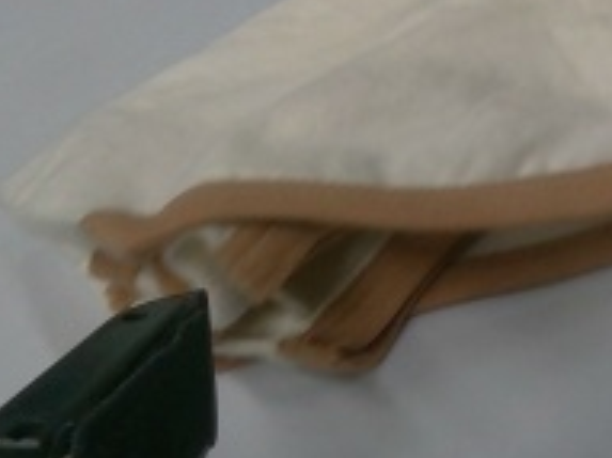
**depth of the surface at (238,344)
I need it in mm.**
144 mm from the camera.

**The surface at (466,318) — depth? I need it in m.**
That's 0.147 m.

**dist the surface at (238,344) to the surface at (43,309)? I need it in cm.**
Roughly 6.2 cm.

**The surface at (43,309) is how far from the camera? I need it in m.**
Its depth is about 0.181 m.

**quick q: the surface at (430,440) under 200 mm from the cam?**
Yes

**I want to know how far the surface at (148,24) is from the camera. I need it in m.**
It's about 0.251 m away.

